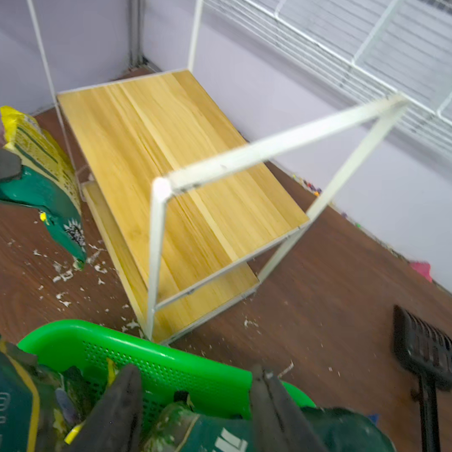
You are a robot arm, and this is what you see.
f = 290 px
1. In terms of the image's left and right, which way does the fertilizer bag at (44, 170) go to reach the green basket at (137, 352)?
Right.
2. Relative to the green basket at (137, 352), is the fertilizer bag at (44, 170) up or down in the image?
Up.
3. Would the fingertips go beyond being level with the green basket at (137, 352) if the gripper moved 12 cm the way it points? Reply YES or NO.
NO.
